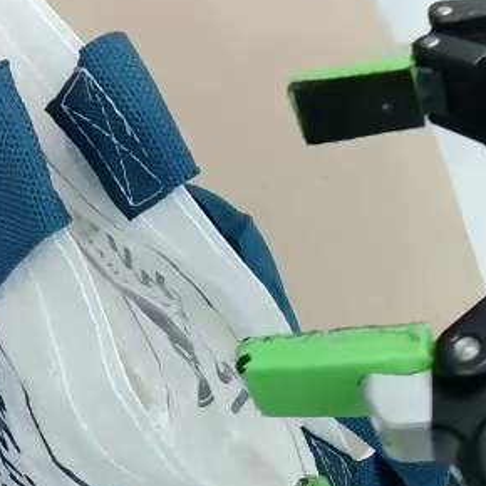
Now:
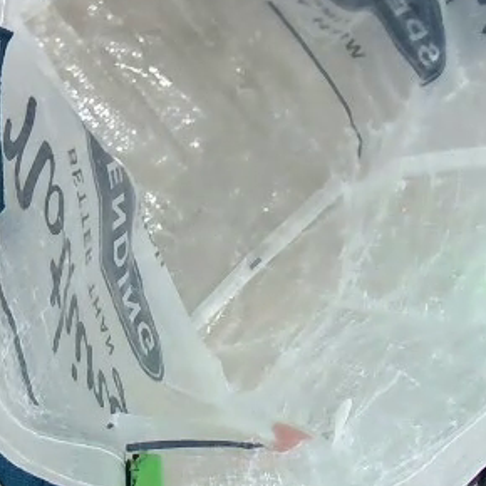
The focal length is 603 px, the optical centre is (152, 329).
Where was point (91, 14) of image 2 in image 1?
out of view
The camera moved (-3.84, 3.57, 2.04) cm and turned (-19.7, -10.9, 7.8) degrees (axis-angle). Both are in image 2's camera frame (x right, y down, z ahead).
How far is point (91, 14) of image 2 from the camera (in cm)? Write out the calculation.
In image 1: out of view, so can't triangulate
Depth by eye ≈ 34.0 cm
